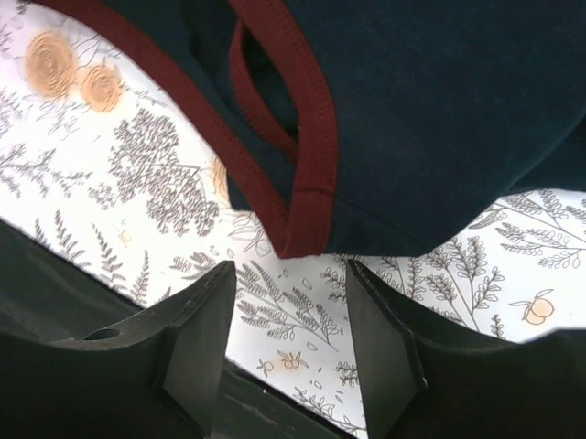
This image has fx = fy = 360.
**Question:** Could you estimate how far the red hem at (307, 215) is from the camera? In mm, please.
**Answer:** 148

